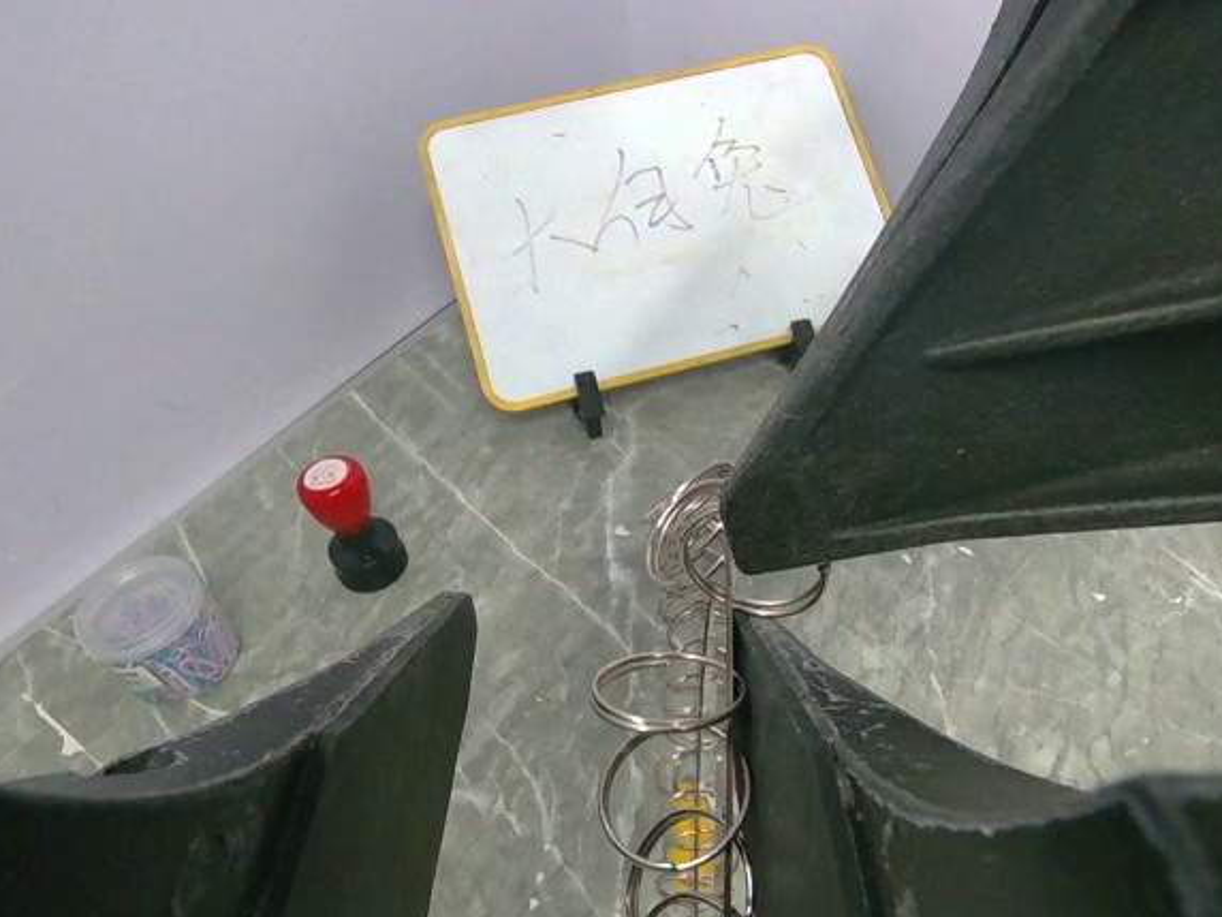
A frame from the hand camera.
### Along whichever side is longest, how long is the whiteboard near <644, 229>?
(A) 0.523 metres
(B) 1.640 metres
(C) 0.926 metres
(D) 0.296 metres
D

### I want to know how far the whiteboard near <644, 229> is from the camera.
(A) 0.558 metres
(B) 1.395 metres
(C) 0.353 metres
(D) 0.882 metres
A

